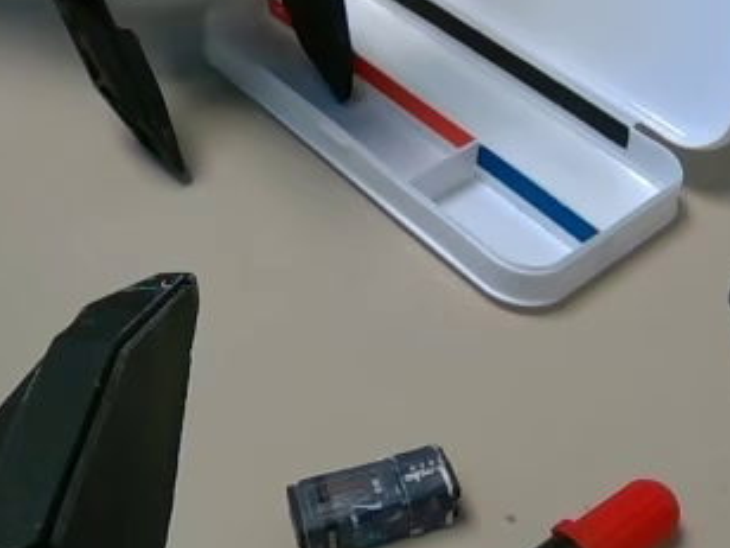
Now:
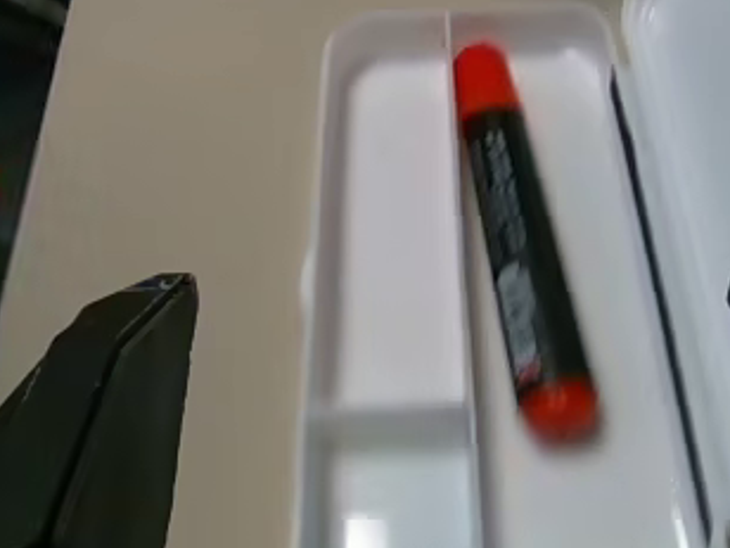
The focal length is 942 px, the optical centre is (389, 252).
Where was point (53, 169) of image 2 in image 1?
out of view
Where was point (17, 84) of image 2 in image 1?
out of view
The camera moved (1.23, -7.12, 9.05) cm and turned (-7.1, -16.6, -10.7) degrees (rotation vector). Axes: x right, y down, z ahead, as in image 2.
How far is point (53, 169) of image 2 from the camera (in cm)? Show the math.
Same point in image 1: out of view, so can't triangulate
Depth by eye ≈ 27.4 cm
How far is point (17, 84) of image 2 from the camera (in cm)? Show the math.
Same point in image 1: out of view, so can't triangulate
Depth by eye ≈ 135.9 cm
